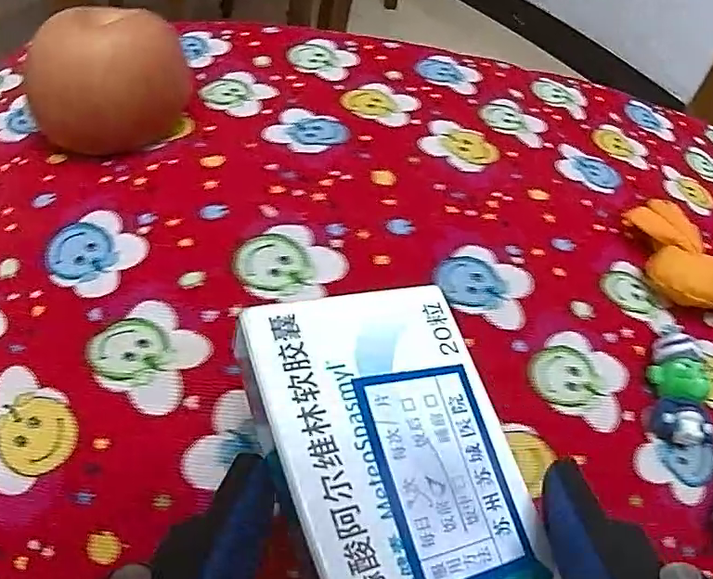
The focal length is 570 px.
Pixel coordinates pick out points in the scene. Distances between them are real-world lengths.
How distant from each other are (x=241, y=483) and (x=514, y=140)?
0.238 meters

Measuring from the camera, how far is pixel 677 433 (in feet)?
0.567

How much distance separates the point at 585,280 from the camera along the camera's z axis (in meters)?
0.222

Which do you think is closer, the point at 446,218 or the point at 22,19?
the point at 446,218

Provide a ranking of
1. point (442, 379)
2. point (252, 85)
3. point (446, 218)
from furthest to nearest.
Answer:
point (252, 85), point (446, 218), point (442, 379)

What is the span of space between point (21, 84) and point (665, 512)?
1.174 ft

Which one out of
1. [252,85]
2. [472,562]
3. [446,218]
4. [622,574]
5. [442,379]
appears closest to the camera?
[622,574]

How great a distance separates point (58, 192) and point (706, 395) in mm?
265

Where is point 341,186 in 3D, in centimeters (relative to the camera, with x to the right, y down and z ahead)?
(-0.7, -4.3, 23.6)

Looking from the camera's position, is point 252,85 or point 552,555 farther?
point 252,85

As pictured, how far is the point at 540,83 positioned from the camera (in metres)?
0.329

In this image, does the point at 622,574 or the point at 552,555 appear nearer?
the point at 622,574

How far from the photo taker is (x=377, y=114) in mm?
277

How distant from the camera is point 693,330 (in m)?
0.216

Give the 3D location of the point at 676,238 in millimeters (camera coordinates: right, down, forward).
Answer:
(143, -25, 228)

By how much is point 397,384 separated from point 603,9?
5.929 ft

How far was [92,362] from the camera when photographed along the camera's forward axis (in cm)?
16.5

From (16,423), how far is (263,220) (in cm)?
11.6

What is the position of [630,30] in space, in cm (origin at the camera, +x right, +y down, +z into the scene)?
(81.0, -80.6, 146.4)

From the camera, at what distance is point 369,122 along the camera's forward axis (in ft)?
0.893

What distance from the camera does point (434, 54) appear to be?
13.07 inches

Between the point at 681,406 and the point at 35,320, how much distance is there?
8.94 inches

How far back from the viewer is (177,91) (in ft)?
0.765
